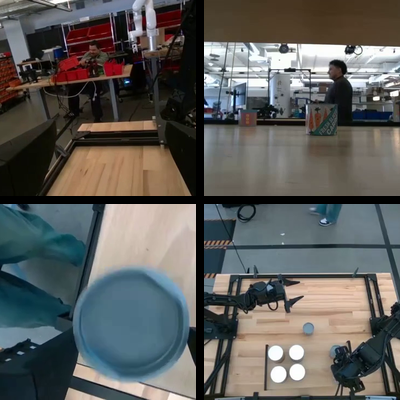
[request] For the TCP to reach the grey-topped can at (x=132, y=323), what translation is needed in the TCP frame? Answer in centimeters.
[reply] 0.3 centimeters to the left / 0.7 centimeters up / 0.2 centimeters back.
